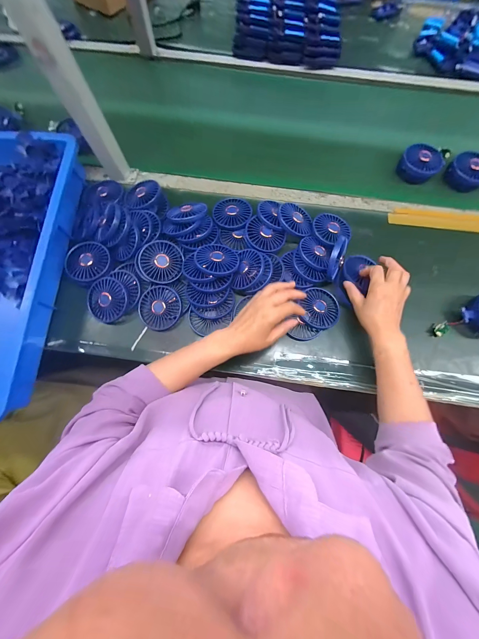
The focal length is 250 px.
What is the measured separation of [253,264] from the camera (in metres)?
0.493

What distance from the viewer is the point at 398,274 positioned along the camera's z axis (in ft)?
1.448

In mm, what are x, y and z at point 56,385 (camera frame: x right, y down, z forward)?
(-623, 226, 835)

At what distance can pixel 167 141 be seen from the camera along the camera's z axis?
873 millimetres

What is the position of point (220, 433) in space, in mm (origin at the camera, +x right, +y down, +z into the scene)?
(-20, 122, 262)

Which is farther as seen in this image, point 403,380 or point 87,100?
point 87,100

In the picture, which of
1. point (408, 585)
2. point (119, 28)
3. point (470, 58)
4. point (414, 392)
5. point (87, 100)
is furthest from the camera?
point (119, 28)

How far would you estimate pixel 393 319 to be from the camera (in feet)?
1.384

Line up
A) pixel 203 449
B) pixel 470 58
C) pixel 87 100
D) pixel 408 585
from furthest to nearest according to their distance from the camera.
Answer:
1. pixel 470 58
2. pixel 87 100
3. pixel 203 449
4. pixel 408 585

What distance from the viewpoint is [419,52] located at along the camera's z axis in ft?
2.327

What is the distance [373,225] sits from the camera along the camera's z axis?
1.827 ft

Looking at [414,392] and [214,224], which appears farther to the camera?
[214,224]

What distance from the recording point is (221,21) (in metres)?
0.762

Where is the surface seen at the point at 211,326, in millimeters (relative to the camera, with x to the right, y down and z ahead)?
(-58, 15, 497)

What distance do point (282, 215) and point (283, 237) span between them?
0.147ft

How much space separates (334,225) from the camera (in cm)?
52.8

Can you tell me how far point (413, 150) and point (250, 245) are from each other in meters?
0.451

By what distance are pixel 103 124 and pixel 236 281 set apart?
401 mm

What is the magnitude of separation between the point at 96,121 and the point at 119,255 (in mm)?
247

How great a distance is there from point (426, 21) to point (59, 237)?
3.934ft

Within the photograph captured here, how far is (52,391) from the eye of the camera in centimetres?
83.1

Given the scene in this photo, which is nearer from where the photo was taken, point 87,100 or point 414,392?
point 414,392

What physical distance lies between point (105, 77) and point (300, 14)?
0.572m
